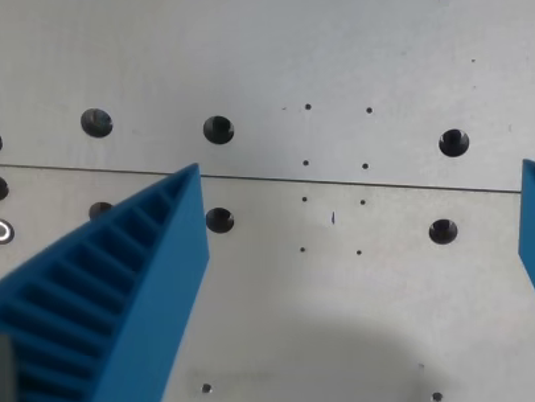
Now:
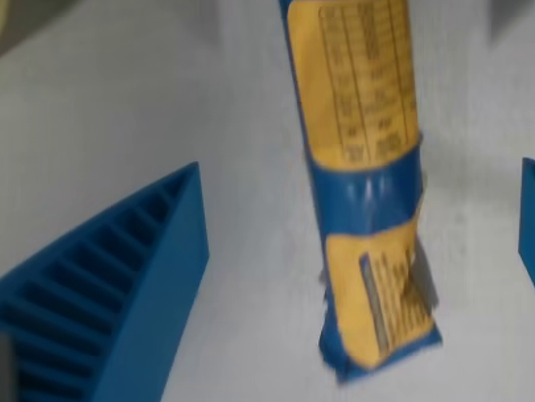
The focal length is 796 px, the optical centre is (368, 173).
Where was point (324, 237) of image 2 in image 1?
out of view
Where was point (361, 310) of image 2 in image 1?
out of view
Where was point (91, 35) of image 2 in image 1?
out of view
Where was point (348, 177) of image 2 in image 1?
out of view
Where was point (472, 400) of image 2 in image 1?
[529, 21]
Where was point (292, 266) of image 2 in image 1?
out of view
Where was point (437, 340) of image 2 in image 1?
out of view
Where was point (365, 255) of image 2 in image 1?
out of view
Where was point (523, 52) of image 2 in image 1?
out of view
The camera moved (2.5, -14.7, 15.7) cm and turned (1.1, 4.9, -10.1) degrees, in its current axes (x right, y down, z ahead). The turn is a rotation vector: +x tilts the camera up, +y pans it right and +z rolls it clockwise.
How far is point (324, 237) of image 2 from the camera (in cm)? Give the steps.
Match in image 1: out of view, so can't triangulate
Depth by eye: about 24.2 cm
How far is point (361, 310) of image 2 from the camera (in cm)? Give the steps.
Match in image 1: out of view, so can't triangulate
Depth by eye: about 24.7 cm
